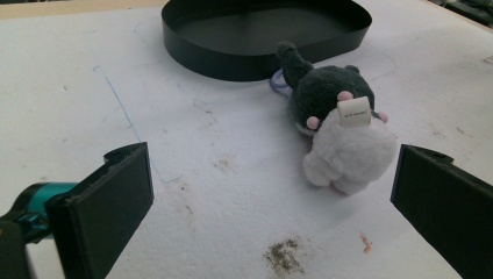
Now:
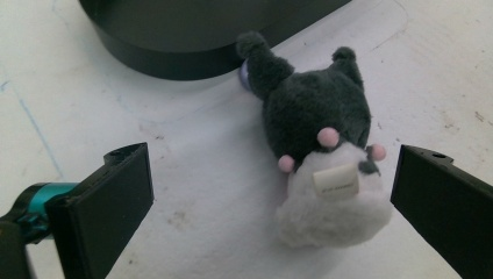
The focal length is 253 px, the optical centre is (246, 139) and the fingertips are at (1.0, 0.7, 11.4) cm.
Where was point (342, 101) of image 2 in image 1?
[353, 81]
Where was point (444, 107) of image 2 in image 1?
[431, 121]
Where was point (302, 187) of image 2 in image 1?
[328, 126]
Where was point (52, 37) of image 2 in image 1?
[132, 45]
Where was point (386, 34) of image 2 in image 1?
[380, 72]
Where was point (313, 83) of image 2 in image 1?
[332, 68]
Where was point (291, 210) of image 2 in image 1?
[318, 147]
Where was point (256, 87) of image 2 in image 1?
[289, 74]
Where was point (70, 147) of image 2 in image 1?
[139, 109]
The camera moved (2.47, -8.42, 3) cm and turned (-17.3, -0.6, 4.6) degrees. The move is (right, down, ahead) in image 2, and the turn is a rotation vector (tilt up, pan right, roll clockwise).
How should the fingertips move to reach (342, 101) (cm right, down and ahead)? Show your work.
In image 1: (353, 81)
Lens distortion: small
Corrected for the turn = (353, 81) rotated by (17.3, 0.6, -4.6) degrees = (362, -19)
Disparity in y = -19 - 101 = -120 px
Pixels from centre = -19 - 139 = -158 px
Depth = (focal length * move down - pixels from centre * move ahead) / disparity = (253 * (-8.42) - (-158) * 3) / (-120) = (-2130.26 - (-474)) / (-120) = -1656.26 / (-120) = 13.8 cm
Right of the camera = (x - centre x) * depth / focal length = (342 - 246) * 13.8 / 253 = 5.2 cm
Down from the camera = (y - centre y) * depth / focal length = (101 - 139) * 13.8 / 253 = -2.1 cm
Offset = (right, down, depth) - fingertips = (5.2, -2.1, 13.8) - (1.0, 0.7, 11.4) = (4.2, -2.8, 2.4) cm
Between the fingers? no
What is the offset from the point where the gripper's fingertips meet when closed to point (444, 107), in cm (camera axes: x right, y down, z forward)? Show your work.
In image 1: (431, 121)
Lens distortion: small
Corrected for the turn = (431, 121) rotated by (17.3, 0.6, -4.6) degrees = (445, 23)
Disparity in y = 23 - 107 = -84 px
Pixels from centre = 23 - 139 = -116 px
Depth = (focal length * move down - pixels from centre * move ahead) / disparity = (253 * (-8.42) - (-116) * 3) / (-84) = (-2130.26 - (-348)) / (-84) = -1782.26 / (-84) = 21.2 cm
Right of the camera ~ 16.8 cm
Down from the camera ~ -2.7 cm
Offset = (right, down, depth) - fingertips = (16.8, -2.7, 21.2) - (1.0, 0.7, 11.4) = (15.8, -3.4, 9.8) cm
Between the fingers? no
